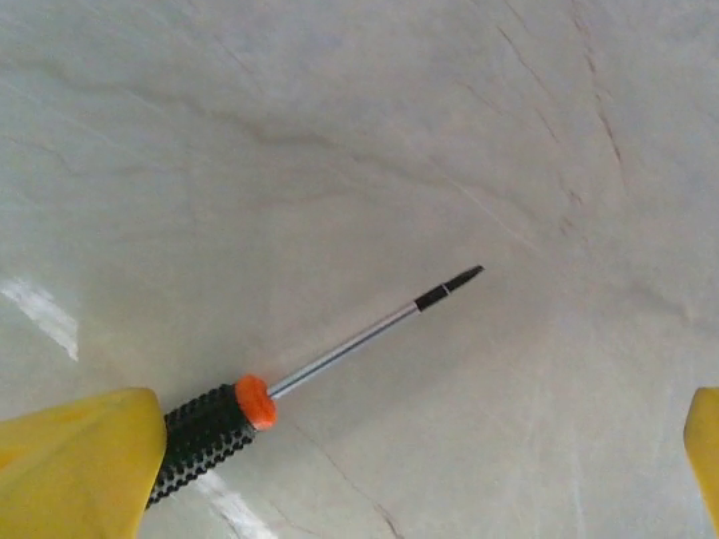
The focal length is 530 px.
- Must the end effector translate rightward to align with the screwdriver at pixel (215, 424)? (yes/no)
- No
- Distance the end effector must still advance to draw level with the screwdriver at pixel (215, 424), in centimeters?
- 0.7 cm
